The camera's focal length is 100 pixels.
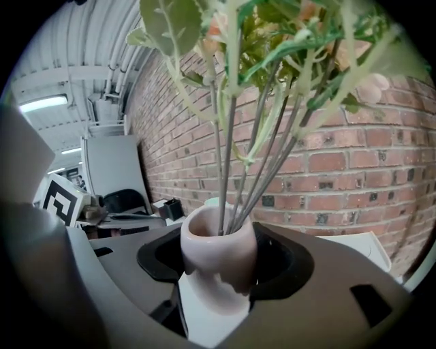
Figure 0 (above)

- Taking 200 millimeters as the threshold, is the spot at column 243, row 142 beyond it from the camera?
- Yep
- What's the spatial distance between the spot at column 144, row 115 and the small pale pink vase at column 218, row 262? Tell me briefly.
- Around 1185 millimeters, point to point.
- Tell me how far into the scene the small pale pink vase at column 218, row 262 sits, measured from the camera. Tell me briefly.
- 51 millimeters, roughly.
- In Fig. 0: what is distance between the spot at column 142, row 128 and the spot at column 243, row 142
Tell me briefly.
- It's about 1058 millimeters.
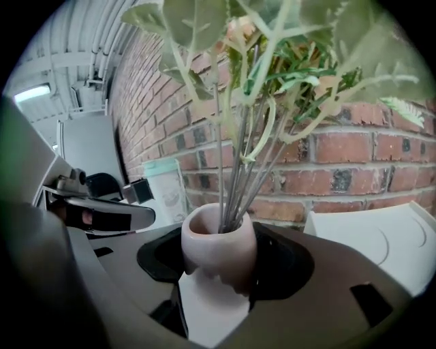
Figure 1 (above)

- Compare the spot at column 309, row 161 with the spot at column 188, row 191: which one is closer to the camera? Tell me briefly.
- The spot at column 309, row 161, I think.
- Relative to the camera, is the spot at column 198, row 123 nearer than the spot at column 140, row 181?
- Yep
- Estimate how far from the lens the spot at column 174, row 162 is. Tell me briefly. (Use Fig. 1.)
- 198 millimeters from the camera.
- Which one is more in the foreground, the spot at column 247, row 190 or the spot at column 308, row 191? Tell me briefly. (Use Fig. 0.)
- The closer one is the spot at column 308, row 191.
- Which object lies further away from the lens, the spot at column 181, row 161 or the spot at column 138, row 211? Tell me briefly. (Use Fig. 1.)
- The spot at column 181, row 161 is further.
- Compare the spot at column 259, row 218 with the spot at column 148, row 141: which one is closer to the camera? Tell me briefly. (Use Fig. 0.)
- Pretty sure it's the spot at column 259, row 218.
